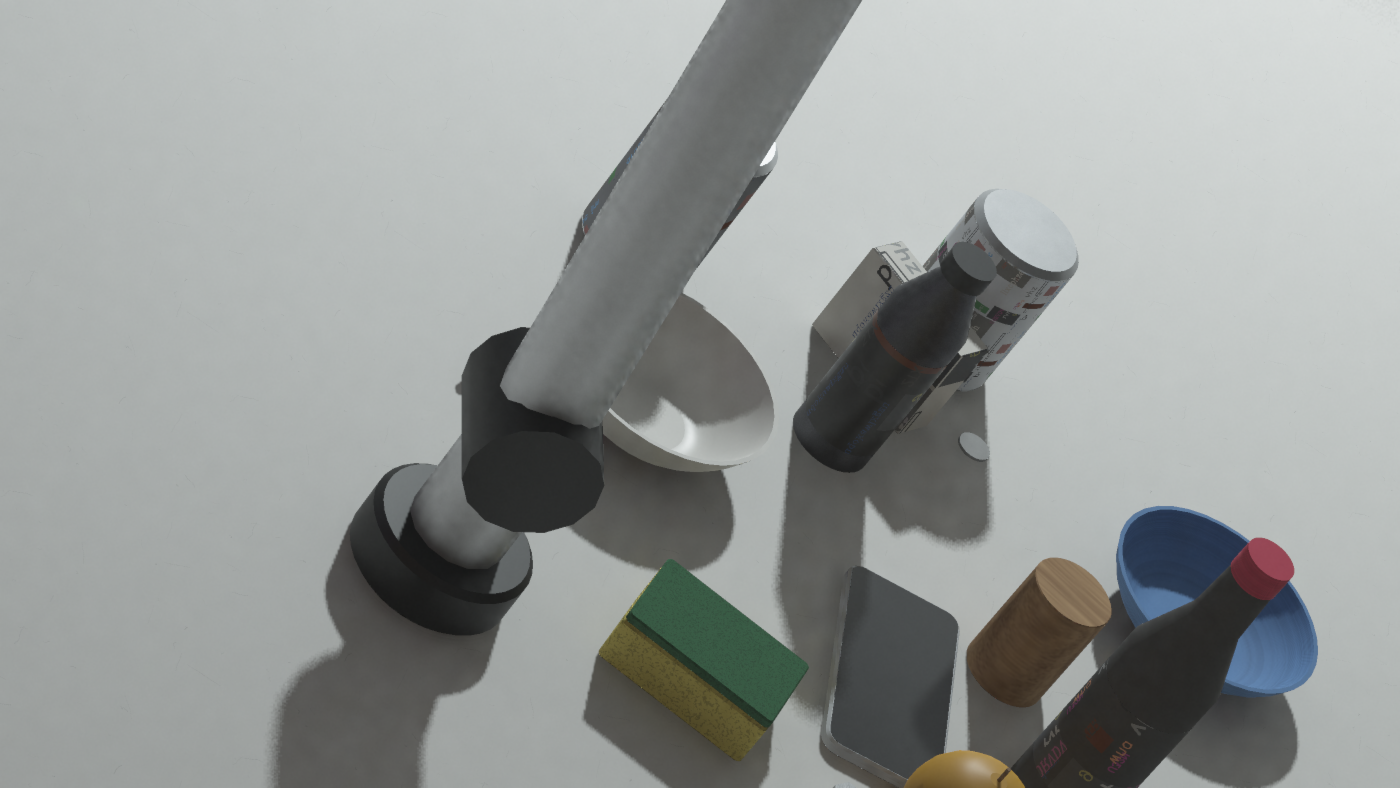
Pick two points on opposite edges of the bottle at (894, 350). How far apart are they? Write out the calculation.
True span ≈ 5.1 cm
Opposite edges: (864, 326), (933, 382)
Apparent span = √((933 - 864)² + (382 - 326)²) = 89 px
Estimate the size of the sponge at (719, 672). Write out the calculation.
True span ≈ 9.9 cm
Opposite edges: (632, 604), (776, 716)
Apparent span = √((776 - 632)² + (716 - 604)²) = 182 px
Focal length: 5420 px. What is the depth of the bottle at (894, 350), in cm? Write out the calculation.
Depth = focal length · true span / apparent span = 5420 · 5.1 / 89 = 310.6 cm
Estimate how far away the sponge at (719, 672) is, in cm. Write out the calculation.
Depth = focal length · true span / apparent span = 5420 · 9.9 / 182 = 294.8 cm
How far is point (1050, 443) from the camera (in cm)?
330.8
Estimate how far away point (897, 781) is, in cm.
300.0
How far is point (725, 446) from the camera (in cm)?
310.5
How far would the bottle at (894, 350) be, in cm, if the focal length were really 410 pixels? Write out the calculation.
Depth = focal length · true span / apparent span = 410 · 5.1 / 89 = 23.5 cm
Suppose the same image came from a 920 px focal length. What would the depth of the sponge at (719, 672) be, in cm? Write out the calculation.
Depth = focal length · true span / apparent span = 920 · 9.9 / 182 = 50.0 cm
